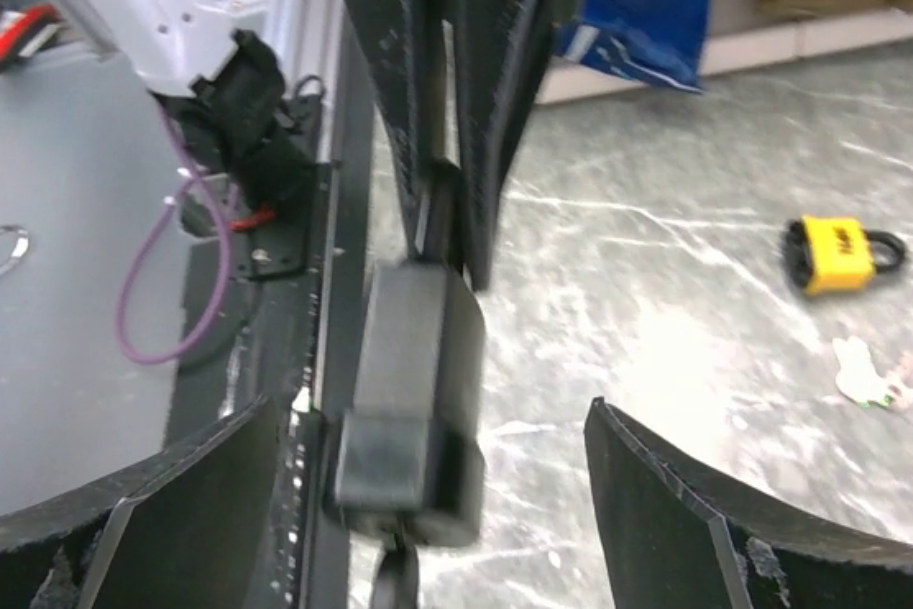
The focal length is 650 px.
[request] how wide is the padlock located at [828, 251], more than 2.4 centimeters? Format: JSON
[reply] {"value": true}
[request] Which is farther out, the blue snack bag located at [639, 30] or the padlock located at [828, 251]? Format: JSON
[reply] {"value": "blue snack bag"}
